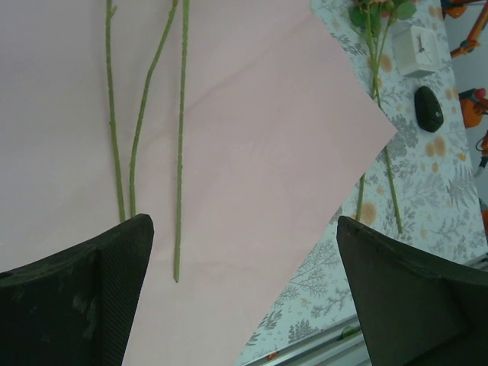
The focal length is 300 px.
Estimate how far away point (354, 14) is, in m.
0.540
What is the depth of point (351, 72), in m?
0.525
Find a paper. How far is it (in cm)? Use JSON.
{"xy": [284, 129], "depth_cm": 43.7}
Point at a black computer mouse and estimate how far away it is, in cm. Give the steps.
Pixel: (429, 116)
Endpoints: (422, 86), (433, 131)
Span in pixels = sqrt((433 - 422)^2 + (131 - 86)^2) = 46 px
Physical span: about 9.6 cm
Depth = focal length * physical span / span in pixels = 300 * 9.6 / 46 = 62.6 cm
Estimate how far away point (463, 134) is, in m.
0.690
